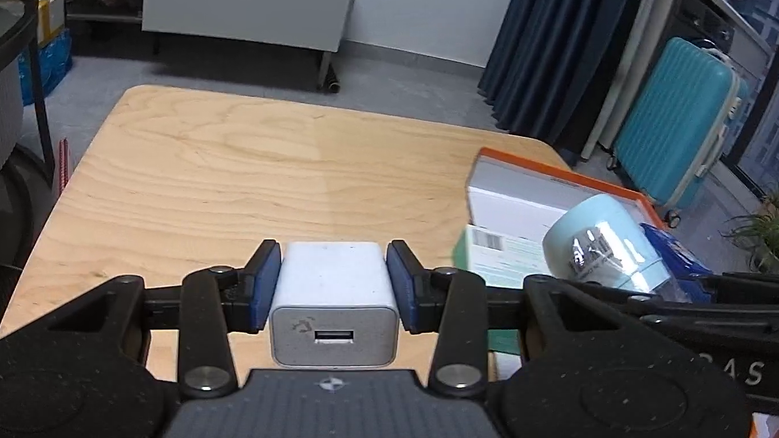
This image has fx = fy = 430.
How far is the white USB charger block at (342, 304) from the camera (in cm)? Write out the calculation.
Physical span ≈ 3.2 cm
Edges: (271, 304), (395, 304)
Span in the image = 395 − 271 = 124 px
Depth = focal length × physical span ÷ span in the image = 430 × 3.2 ÷ 124 = 11.1 cm
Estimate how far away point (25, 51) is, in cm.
89.8
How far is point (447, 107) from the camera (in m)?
1.546
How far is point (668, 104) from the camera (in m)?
1.152
